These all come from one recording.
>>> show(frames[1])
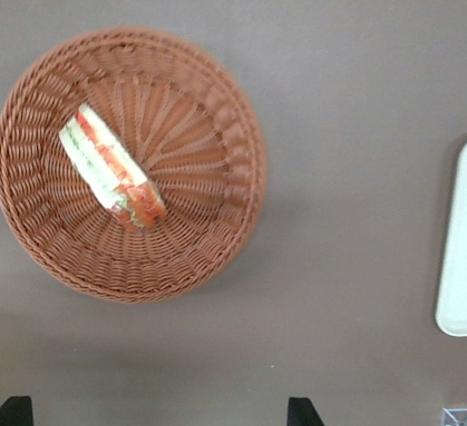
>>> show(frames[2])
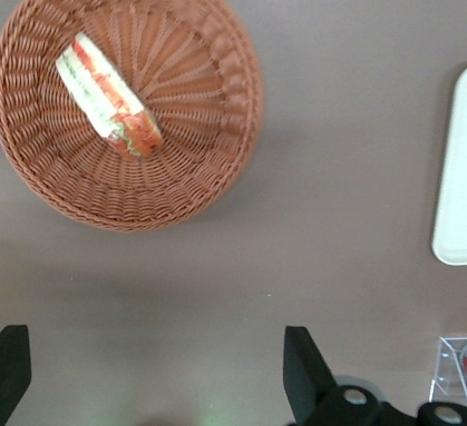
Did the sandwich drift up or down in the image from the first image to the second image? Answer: Up
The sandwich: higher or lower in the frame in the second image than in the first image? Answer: Higher
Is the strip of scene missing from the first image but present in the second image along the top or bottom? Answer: Bottom
